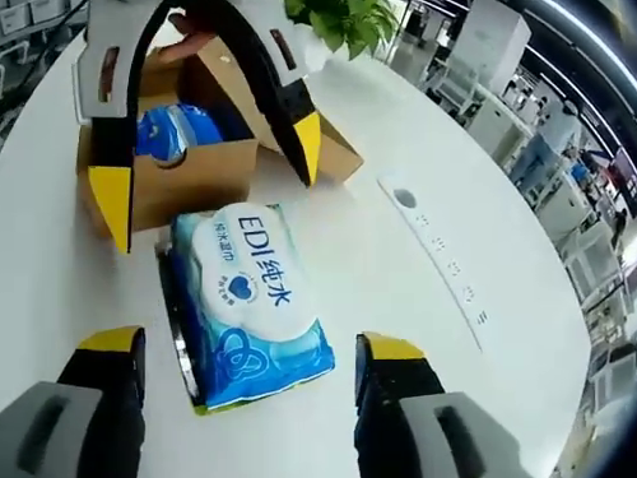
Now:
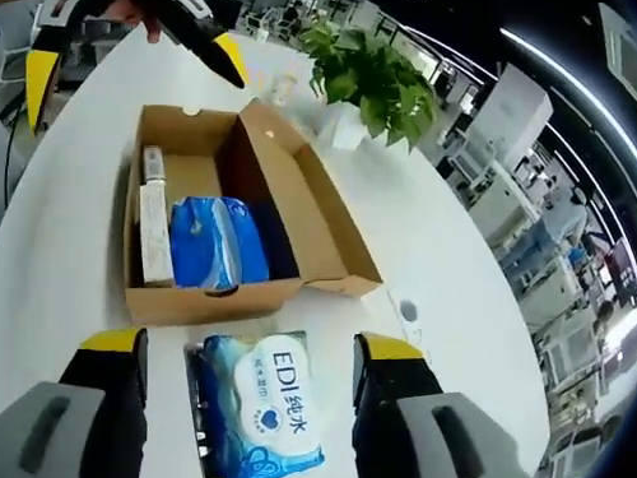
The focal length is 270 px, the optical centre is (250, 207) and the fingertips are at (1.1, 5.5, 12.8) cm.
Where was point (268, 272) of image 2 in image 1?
[222, 139]
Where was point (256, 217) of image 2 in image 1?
[213, 114]
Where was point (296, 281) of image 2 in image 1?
[252, 142]
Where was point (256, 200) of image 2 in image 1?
[213, 104]
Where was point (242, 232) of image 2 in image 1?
[198, 124]
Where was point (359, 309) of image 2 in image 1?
[343, 193]
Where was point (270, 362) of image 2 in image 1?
[235, 226]
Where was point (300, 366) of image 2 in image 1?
[273, 232]
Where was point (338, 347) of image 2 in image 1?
[322, 236]
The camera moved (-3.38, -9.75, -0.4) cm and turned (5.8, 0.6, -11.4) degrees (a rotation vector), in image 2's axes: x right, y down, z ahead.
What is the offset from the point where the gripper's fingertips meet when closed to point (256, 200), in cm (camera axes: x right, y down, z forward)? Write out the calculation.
Same point in image 1: (213, 104)
Lens distortion: too large to triangulate
Depth ~ 33.0 cm
Right of the camera = (x - centre x) * depth / focal length = (256 - 250) * 33.0 / 270 = 0.7 cm
Down from the camera = (y - centre y) * depth / focal length = (200 - 207) * 33.0 / 270 = -0.9 cm
Offset = (right, down, depth) - fingertips = (0.7, -0.9, 33.0) - (1.1, 5.5, 12.8) = (-0.4, -6.4, 20.2) cm
If I closed now, would that point be between the fingertips? no
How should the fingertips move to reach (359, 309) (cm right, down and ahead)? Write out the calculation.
Same point in image 1: (343, 193)
Lens distortion: too large to triangulate
Depth ~ 33.8 cm
Right of the camera ~ 15.3 cm
Down from the camera ~ 14.2 cm
Offset = (right, down, depth) - fingertips = (15.3, 14.2, 33.8) - (1.1, 5.5, 12.8) = (14.2, 8.7, 21.0) cm
If I closed now, would that point be between the fingertips? no
